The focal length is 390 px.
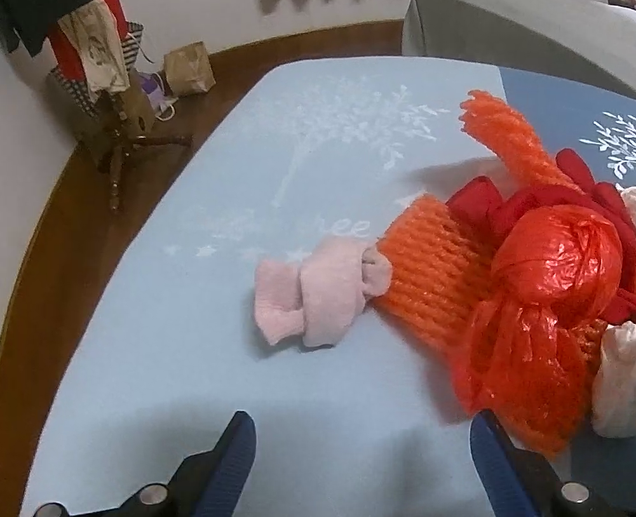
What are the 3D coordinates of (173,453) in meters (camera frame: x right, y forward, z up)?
(-0.071, 0.158, -0.088)

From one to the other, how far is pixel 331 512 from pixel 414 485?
0.118 feet

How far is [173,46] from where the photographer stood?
1.73m

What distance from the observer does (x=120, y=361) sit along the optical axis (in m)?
0.20

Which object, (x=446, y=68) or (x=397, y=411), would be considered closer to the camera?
(x=397, y=411)

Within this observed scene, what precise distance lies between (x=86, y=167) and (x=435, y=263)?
161.5cm

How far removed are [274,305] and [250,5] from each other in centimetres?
204.3

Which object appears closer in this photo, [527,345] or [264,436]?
[527,345]

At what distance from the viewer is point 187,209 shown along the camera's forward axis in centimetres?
27.7

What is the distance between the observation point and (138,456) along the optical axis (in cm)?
15.8

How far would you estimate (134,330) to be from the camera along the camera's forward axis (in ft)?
0.69

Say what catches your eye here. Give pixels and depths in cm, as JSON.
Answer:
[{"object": "grey-covered bed", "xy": [617, 47], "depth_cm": 68.3}, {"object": "coat stand", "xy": [115, 159], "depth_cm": 124.5}, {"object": "rolled pink sock", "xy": [305, 295], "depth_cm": 16.5}, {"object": "knotted red plastic bag", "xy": [546, 275], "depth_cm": 12.3}]

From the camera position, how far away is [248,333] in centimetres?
19.7

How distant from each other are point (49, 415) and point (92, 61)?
119.2cm

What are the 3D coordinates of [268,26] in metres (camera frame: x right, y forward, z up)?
(-0.291, 1.788, 1.231)

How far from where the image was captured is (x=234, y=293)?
8.50 inches

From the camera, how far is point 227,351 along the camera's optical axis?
0.628 feet

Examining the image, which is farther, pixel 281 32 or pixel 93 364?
pixel 281 32
